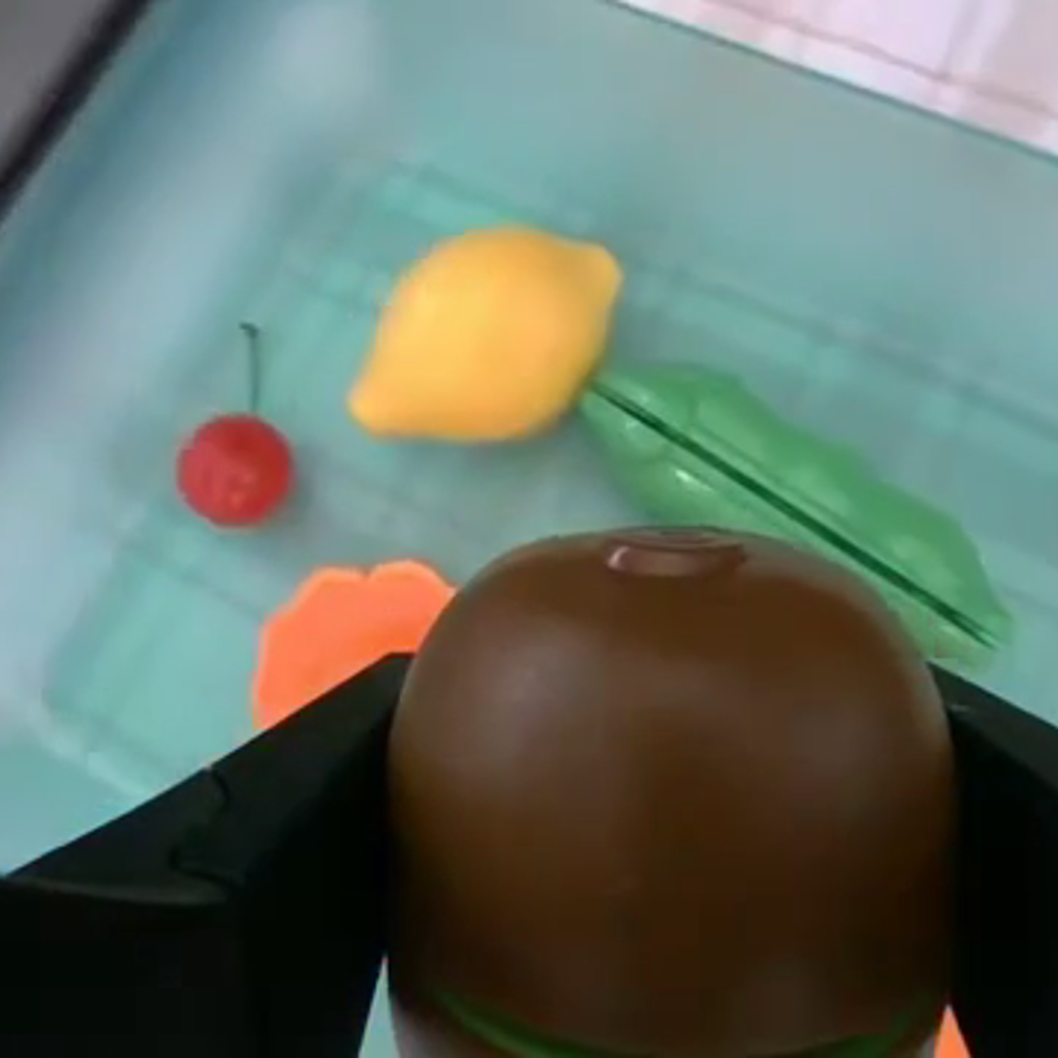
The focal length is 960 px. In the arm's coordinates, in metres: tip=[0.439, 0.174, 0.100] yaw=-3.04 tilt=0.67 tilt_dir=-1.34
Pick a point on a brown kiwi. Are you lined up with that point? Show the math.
Brown kiwi: pixel (668, 780)
Where the gripper would land if lowered straight down: (655, 705)
Offset right in the picture ≈ 0.002 m
Offset up in the picture ≈ -0.010 m
Picture right, in the arm's axes = (cos(yaw), sin(yaw)) = (cos(-3.04), sin(-3.04)) = (-0.995, -0.101)
Picture up, in the arm's axes = (-sin(yaw), cos(yaw)) = (0.101, -0.995)
Move = offset right × picture right + offset up × picture up = 0.002 × (-0.995, -0.101) + (-0.010) × (0.101, -0.995) = (-0.003, 0.010) m
Goal = tip + move = (0.439, 0.174) + (-0.003, 0.010) = (0.436, 0.184) m
Distance to move = √((-0.003)² + 0.010²) = 0.010 m
Lined up (within 0.02 m)? 0.010 < 0.02, so yes
